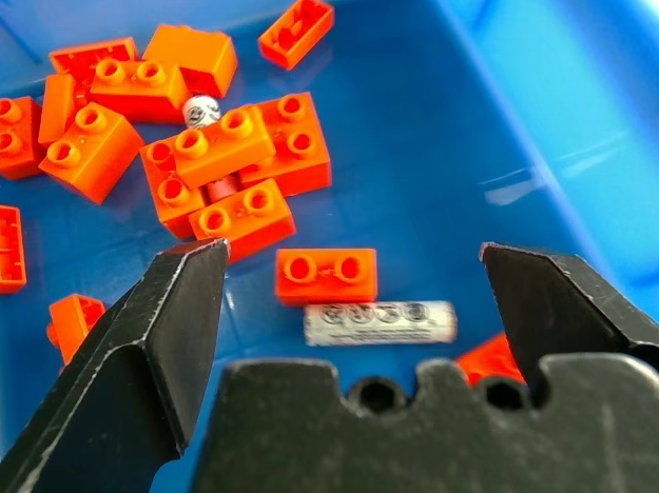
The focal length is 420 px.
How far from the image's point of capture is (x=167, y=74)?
15.4cm

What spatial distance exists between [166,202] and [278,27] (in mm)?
90

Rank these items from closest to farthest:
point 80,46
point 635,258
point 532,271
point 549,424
point 549,424 → point 532,271 → point 635,258 → point 80,46

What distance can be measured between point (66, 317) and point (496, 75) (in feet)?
0.58

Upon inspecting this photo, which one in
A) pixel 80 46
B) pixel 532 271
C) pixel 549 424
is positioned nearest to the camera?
pixel 549 424

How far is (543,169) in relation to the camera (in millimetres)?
154

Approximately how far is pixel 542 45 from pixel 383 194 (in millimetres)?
74

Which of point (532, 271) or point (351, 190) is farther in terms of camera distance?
point (351, 190)

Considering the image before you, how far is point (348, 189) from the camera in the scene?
157 mm

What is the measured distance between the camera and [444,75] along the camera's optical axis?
0.570 feet

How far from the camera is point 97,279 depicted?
0.15 metres

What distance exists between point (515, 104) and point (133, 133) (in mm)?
147

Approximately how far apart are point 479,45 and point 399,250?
0.308 feet

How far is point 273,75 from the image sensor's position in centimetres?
17.5

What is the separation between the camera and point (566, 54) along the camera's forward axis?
133 millimetres

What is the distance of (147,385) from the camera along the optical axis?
2.40 inches

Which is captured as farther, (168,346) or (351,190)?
(351,190)

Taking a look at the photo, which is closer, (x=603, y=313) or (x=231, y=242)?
(x=603, y=313)

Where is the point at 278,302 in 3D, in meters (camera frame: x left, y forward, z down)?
(0.017, 0.142, 0.019)

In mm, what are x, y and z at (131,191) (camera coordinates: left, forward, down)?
(76, 158, -21)

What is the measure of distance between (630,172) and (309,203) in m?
0.10

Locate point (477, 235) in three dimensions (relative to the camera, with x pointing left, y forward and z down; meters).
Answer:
(-0.053, 0.149, -0.004)

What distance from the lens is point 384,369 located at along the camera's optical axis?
133mm
